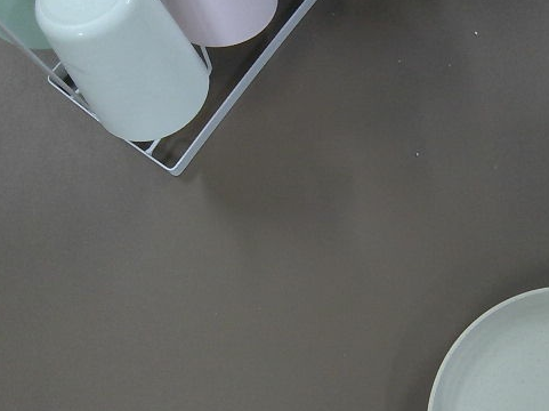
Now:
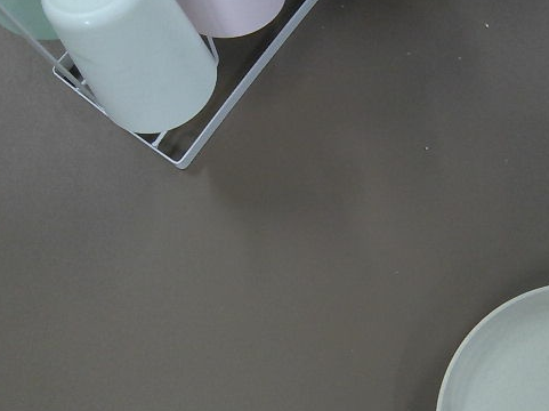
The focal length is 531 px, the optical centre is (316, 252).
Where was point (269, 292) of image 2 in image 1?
[263, 297]
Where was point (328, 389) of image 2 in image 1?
[321, 393]
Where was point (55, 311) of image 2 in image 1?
[50, 317]
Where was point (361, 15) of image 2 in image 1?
[352, 23]
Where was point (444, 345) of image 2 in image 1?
[436, 348]
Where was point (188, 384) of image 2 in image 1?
[183, 388]
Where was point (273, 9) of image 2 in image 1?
[264, 19]
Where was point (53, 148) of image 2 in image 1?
[48, 156]
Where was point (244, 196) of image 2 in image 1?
[238, 202]
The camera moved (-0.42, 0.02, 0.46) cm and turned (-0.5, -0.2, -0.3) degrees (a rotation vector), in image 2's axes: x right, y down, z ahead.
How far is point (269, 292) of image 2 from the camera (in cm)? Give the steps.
In image 1: (263, 297)
Lens distortion: small
Without the rotation = (263, 297) rotated by (0.5, 0.2, 0.3) degrees = (265, 292)
Parallax in x = 265 - 269 = -4 px, too small to triangulate
Depth ≈ 39.5 cm
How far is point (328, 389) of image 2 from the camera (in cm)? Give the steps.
In image 1: (321, 393)
Lens distortion: small
Without the rotation = (321, 393) rotated by (0.5, 0.2, 0.3) degrees = (322, 388)
Parallax in x = 322 - 328 = -6 px, too small to triangulate
Depth ≈ 38.2 cm
